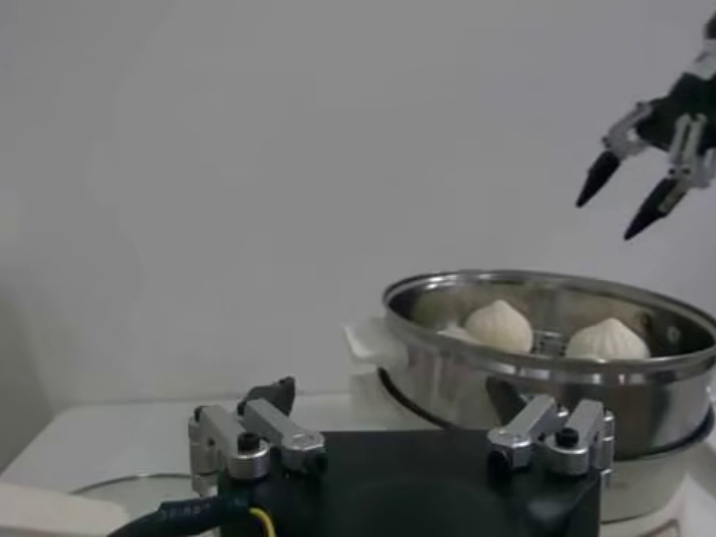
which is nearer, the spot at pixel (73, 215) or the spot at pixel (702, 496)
the spot at pixel (702, 496)
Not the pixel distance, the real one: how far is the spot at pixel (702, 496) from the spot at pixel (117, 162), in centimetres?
roughly 80.0 cm
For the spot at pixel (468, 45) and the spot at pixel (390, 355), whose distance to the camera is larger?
the spot at pixel (468, 45)
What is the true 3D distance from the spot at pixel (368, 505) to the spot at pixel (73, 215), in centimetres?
roughly 64.5 cm
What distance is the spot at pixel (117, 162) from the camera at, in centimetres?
roughly 62.9 cm
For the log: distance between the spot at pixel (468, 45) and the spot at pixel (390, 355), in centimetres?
roughly 48.1 cm
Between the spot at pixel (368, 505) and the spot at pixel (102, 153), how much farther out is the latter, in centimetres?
roughly 49.1 cm
